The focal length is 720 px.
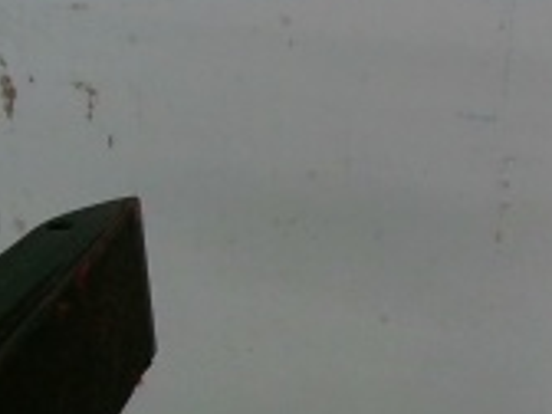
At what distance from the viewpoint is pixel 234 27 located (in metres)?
0.228

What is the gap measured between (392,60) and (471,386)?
119mm

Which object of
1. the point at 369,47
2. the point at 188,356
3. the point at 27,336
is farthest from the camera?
the point at 188,356

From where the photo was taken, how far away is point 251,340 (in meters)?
0.265

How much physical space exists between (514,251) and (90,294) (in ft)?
0.575

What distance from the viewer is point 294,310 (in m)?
0.257

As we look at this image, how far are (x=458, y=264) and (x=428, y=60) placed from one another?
0.069 m

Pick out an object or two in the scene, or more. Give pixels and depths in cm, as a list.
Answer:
- white sheet (359, 41): 21.8 cm

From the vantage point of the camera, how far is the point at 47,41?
0.246 meters

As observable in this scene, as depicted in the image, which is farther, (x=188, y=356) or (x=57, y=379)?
(x=188, y=356)

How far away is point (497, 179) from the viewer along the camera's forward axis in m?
0.221

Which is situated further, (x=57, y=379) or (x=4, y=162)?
(x=4, y=162)

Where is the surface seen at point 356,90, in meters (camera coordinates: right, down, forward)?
(0.026, -0.037, 0.224)

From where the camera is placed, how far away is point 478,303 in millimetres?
237

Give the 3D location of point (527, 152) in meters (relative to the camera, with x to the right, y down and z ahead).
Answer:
(0.079, -0.017, 0.216)

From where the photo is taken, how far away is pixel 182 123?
243 millimetres

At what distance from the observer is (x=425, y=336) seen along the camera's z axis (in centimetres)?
24.7

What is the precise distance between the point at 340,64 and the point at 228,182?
0.056 metres
